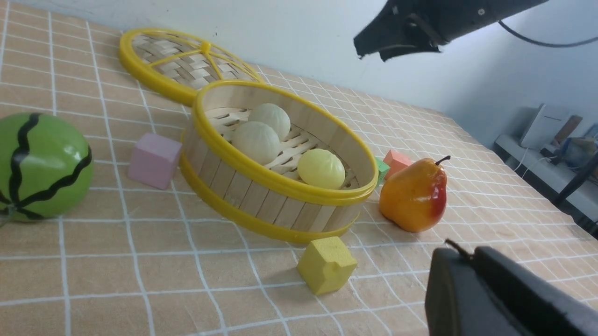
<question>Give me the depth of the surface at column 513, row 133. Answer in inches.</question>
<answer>54.9 in</answer>
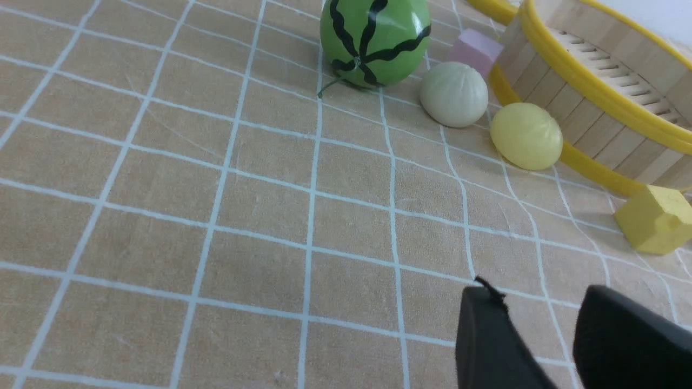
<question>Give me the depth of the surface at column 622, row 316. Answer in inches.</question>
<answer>3.9 in</answer>
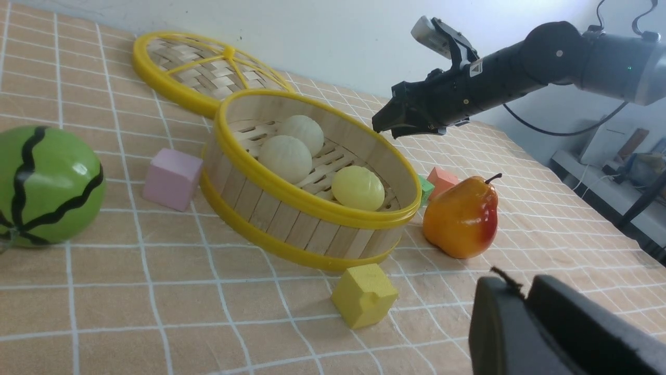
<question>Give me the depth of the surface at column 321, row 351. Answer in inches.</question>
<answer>13.4 in</answer>
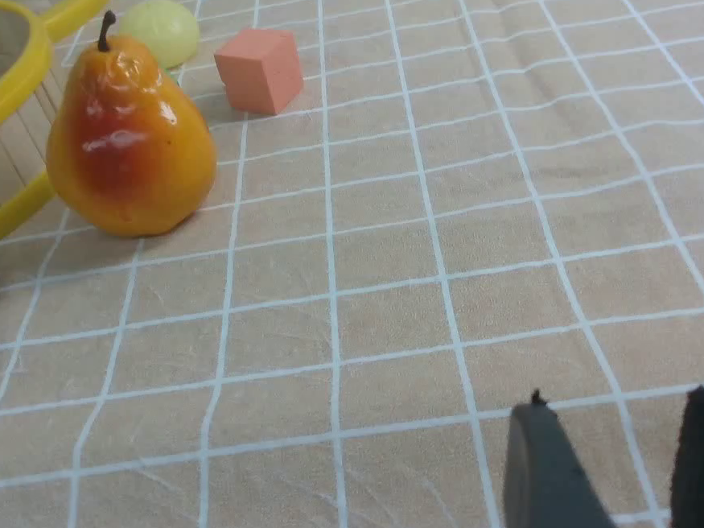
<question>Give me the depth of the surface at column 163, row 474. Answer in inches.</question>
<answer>10.2 in</answer>
